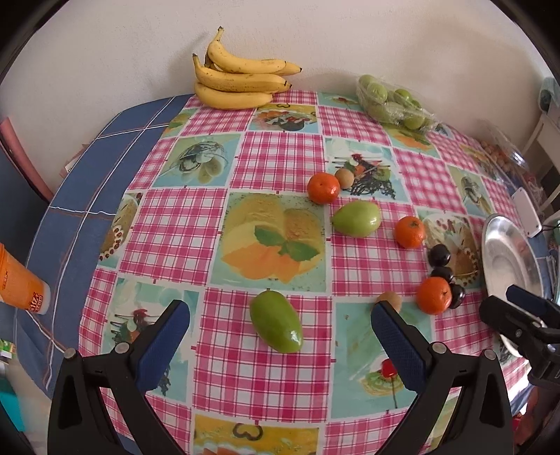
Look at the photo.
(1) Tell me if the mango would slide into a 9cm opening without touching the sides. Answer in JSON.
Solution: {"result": true}
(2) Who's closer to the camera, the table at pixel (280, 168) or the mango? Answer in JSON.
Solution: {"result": "mango"}
